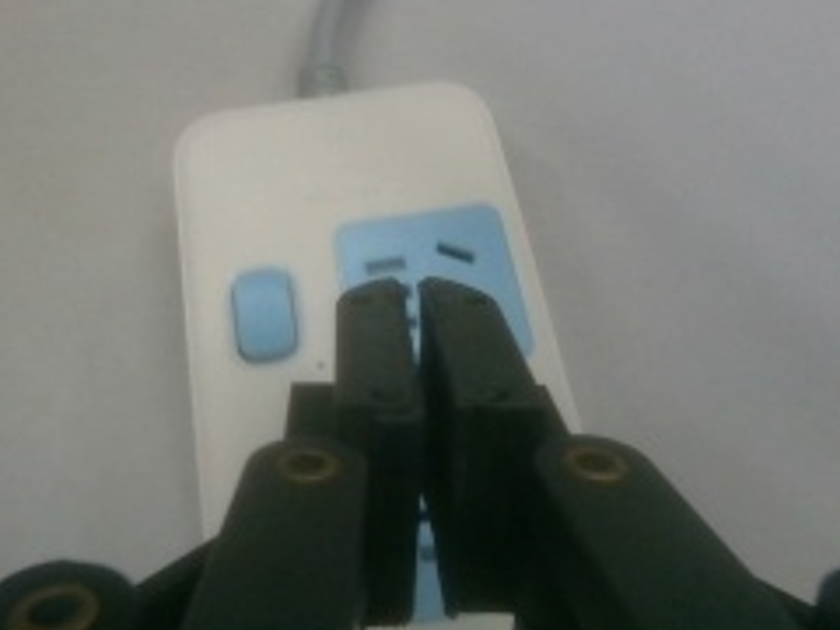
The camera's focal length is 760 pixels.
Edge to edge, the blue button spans 1.2 cm.
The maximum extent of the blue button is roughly 1.9 cm.
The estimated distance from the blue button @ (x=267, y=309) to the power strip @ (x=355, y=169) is 3.6 cm.
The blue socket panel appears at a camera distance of 15.2 cm.
